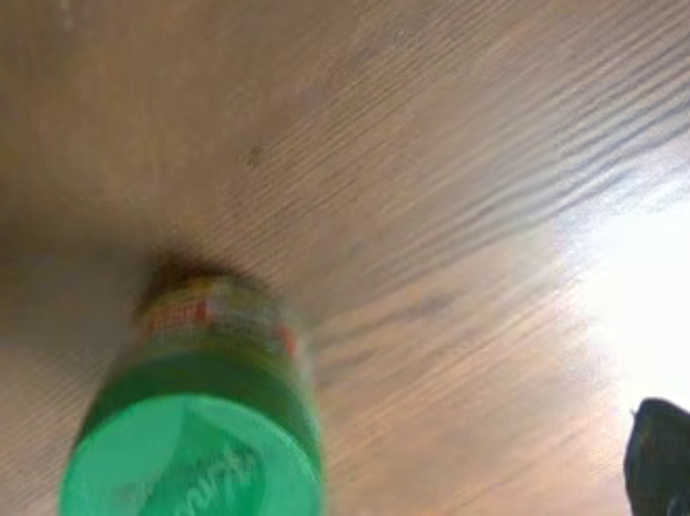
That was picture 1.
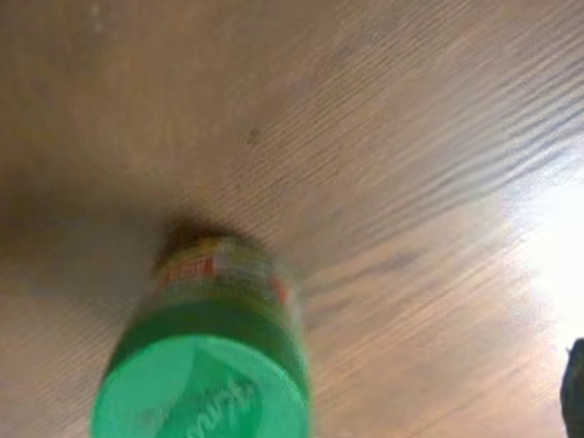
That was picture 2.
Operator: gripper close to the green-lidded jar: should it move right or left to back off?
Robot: Right.
